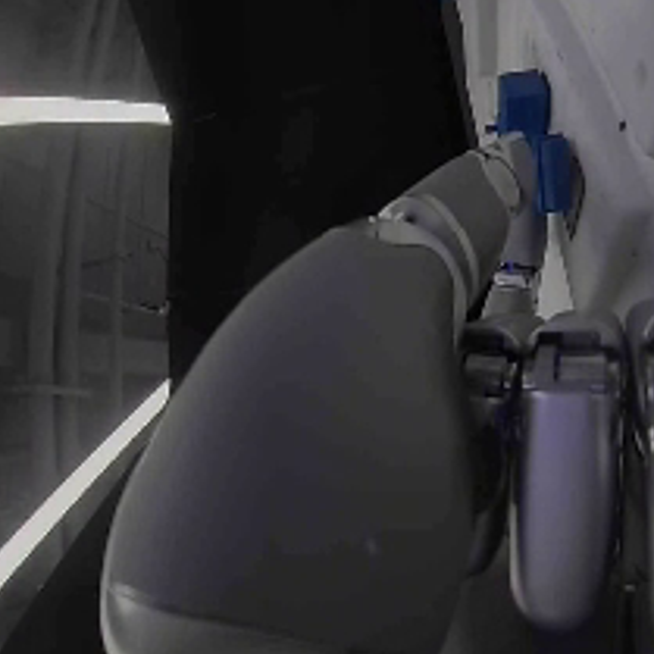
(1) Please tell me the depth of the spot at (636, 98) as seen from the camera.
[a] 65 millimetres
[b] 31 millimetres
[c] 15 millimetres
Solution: [a] 65 millimetres
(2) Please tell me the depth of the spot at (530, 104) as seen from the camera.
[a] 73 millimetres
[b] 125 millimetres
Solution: [b] 125 millimetres
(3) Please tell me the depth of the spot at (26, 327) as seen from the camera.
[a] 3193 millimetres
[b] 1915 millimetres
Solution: [b] 1915 millimetres
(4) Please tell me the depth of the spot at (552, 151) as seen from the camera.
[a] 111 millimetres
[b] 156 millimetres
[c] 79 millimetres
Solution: [a] 111 millimetres
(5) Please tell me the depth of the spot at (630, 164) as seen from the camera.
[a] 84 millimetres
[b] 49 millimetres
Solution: [a] 84 millimetres
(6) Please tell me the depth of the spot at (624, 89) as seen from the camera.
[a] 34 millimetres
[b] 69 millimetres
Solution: [b] 69 millimetres
